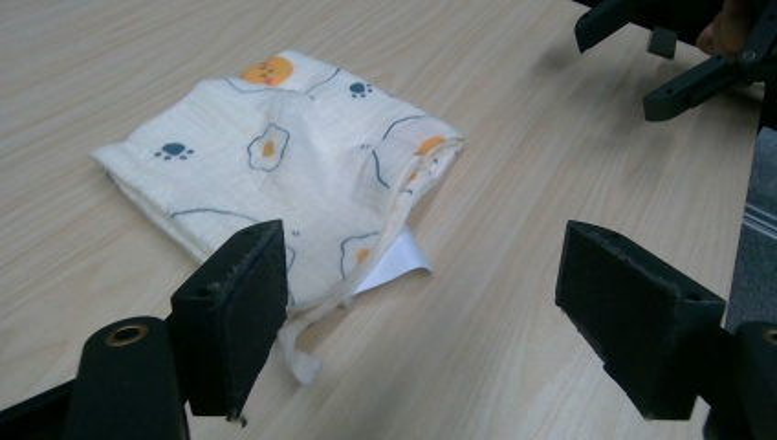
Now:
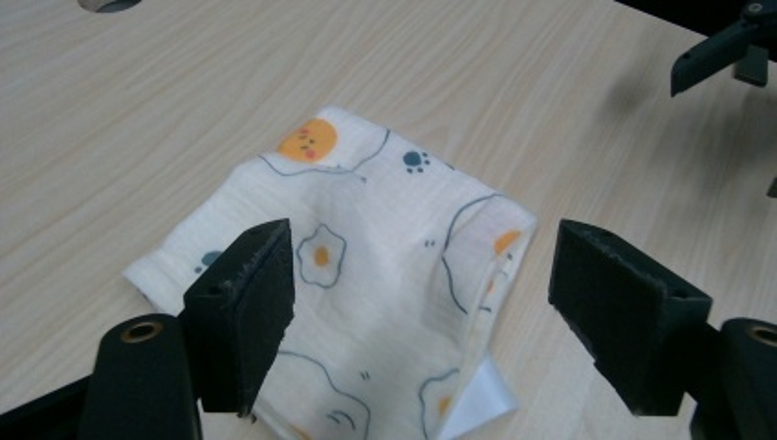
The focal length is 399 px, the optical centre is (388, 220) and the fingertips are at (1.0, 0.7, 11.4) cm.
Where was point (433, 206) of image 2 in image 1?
[371, 121]
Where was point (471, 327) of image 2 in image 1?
[393, 202]
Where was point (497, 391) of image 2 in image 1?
[414, 255]
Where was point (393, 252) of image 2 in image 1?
[332, 152]
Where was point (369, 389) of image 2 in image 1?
[298, 241]
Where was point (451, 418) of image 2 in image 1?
[372, 273]
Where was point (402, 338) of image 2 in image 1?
[332, 209]
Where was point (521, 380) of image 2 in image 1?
[440, 255]
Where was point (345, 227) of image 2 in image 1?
[289, 124]
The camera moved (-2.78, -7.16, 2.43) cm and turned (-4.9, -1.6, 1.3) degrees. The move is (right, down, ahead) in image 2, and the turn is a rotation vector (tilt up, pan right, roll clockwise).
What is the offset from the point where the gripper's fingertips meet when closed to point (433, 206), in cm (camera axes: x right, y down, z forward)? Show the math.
Same point in image 1: (371, 121)
Lens distortion: small
With the camera's turn undone = (371, 121) rotated by (4.9, 1.6, -1.3) degrees = (379, 84)
Parallax in y = 84 - 206 = -122 px
Pixels from centre = 84 - 220 = -136 px
Depth = (focal length · move down - pixels from centre · move ahead) / parallax = (399 · (-7.16) - (-136) · 2.43) / (-122) = (-2856.84 - (-330.48)) / (-122) = -2526.36 / (-122) = 20.7 cm
Right of the camera = (x - centre x) · depth / focal length = (433 - 388) · 20.7 / 399 = 2.3 cm
Down from the camera = (y - centre y) · depth / focal length = (206 - 220) · 20.7 / 399 = -0.7 cm
From the fingertips = (right, down, depth) - fingertips = (2.3, -0.7, 20.7) - (1.0, 0.7, 11.4) = (1.3, -1.4, 9.3) cm
Between the fingers? no
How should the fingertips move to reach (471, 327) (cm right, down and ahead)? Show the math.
Same point in image 1: (393, 202)
Lens distortion: small
With the camera's turn undone = (393, 202) rotated by (4.9, 1.6, -1.3) degrees = (403, 167)
Parallax in y = 167 - 327 = -160 px
Pixels from centre = 167 - 220 = -53 px
Depth = (focal length · move down - pixels from centre · move ahead) / parallax = (399 · (-7.16) - (-53) · 2.43) / (-160) = (-2856.84 - (-128.79)) / (-160) = -2728.05 / (-160) = 17.1 cm
Right of the camera = (x - centre x) · depth / focal length = (471 - 388) · 17.1 / 399 = 3.6 cm
Down from the camera = (y - centre y) · depth / focal length = (327 - 220) · 17.1 / 399 = 4.6 cm
From the fingertips = (right, down, depth) - fingertips = (3.6, 4.6, 17.1) - (1.0, 0.7, 11.4) = (2.6, 3.9, 5.7) cm
Between the fingers? no
